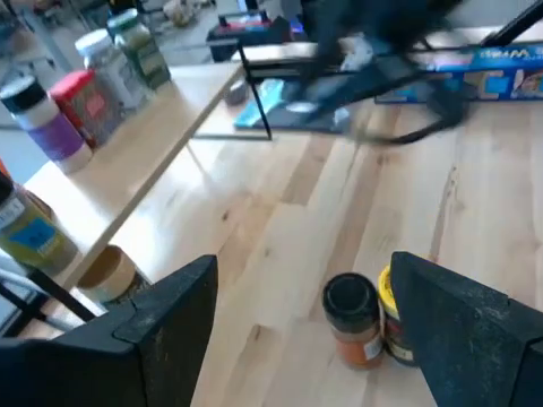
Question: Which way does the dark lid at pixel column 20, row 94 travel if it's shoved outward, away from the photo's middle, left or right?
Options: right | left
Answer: left

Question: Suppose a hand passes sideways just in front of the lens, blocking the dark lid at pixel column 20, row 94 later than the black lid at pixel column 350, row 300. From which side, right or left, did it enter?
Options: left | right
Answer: right

